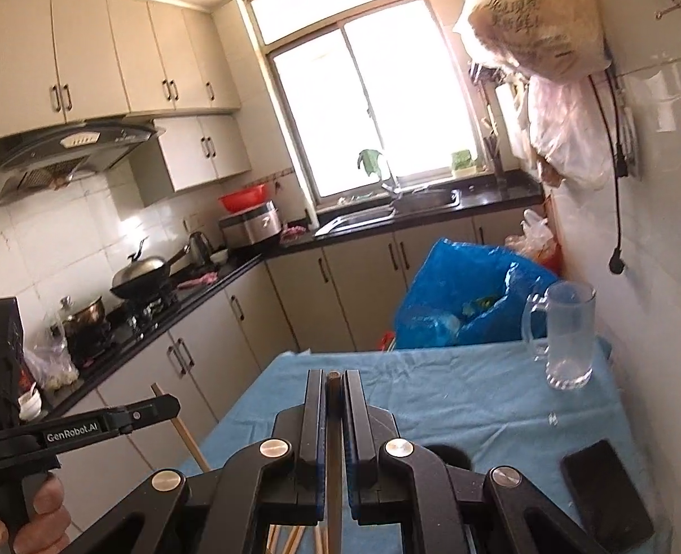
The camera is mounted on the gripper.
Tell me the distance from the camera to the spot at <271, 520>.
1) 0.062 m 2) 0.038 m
1) 0.062 m
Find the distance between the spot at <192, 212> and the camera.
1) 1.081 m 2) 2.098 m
2) 2.098 m
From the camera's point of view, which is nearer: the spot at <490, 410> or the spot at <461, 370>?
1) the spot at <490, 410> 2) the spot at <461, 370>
1) the spot at <490, 410>
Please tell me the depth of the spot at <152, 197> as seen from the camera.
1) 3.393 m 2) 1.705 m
2) 1.705 m
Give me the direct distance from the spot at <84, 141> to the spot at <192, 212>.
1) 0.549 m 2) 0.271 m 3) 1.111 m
3) 1.111 m
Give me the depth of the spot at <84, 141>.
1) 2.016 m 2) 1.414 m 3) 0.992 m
3) 0.992 m
